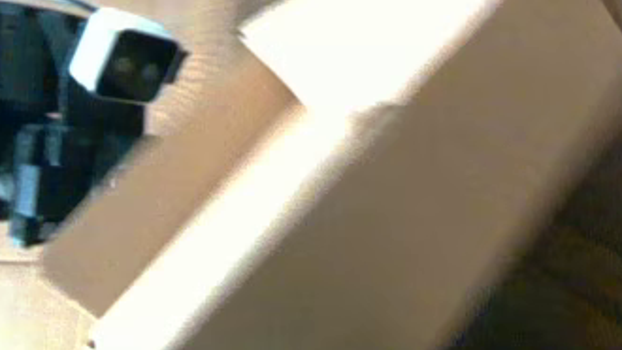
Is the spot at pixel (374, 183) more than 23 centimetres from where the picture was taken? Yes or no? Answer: No.
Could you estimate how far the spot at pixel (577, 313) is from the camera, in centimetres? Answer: Approx. 14.4 centimetres.
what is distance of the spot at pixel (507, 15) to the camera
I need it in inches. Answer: Approx. 3.7 inches.
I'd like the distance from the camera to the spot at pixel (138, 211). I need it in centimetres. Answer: Approx. 25.6 centimetres.
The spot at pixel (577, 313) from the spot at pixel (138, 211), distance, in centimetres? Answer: Approx. 17.6 centimetres.
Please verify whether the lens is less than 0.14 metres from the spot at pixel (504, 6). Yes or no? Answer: Yes.
